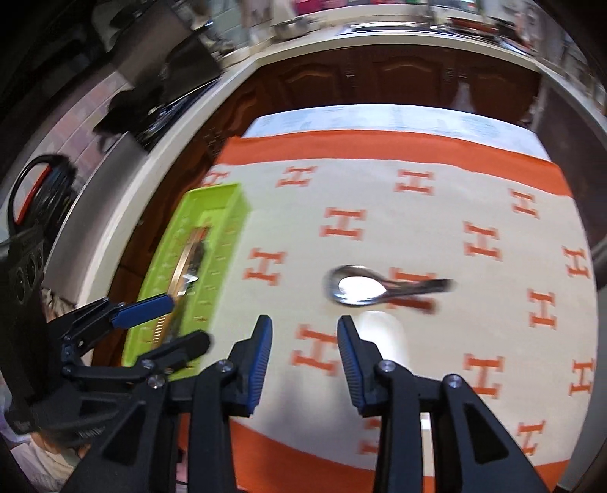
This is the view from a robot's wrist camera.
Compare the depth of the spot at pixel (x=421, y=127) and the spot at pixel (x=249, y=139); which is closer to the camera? The spot at pixel (x=421, y=127) is closer.
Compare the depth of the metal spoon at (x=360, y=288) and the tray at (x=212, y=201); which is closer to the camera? The metal spoon is closer.
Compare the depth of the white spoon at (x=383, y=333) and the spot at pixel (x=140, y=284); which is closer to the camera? The white spoon at (x=383, y=333) is closer.
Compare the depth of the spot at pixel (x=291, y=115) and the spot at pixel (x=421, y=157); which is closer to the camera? The spot at pixel (x=421, y=157) is closer.
